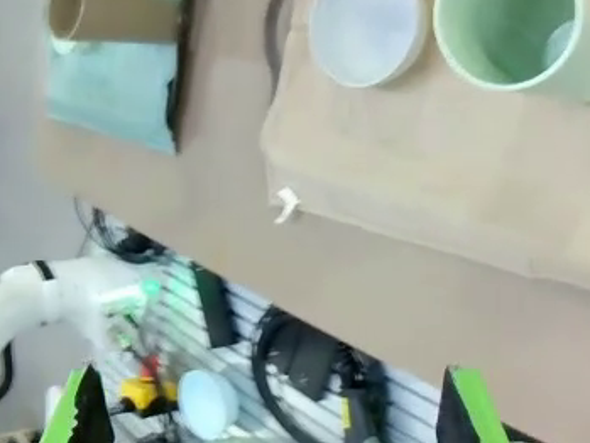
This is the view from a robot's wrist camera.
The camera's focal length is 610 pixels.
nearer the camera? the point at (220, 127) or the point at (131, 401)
The point at (220, 127).
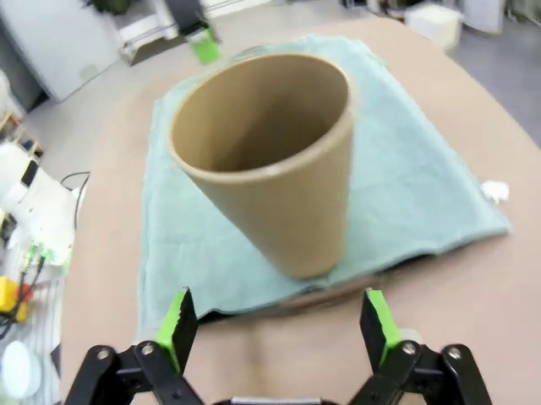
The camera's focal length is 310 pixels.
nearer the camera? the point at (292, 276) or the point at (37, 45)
The point at (292, 276).
